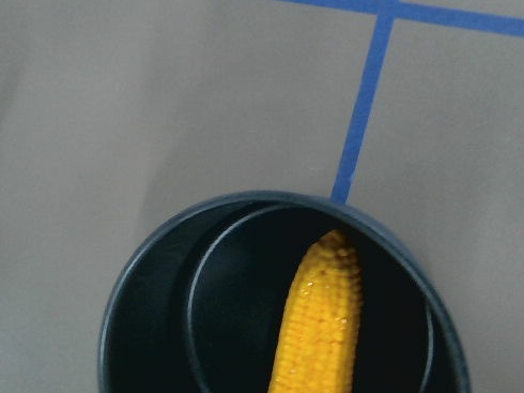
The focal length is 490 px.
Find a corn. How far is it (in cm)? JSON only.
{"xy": [320, 322], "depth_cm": 27.0}
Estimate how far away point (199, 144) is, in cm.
32.8
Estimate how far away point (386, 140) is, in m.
0.293
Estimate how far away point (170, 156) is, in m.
0.334
